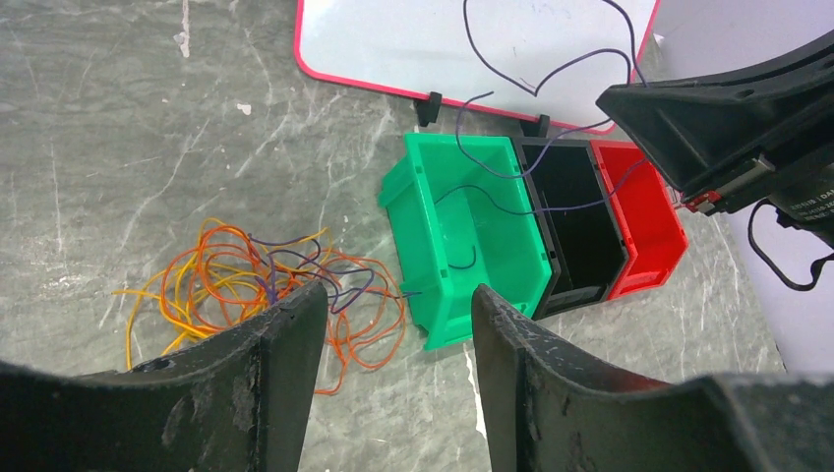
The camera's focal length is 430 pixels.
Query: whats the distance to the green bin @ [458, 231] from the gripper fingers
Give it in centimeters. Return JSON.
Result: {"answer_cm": 30.7}
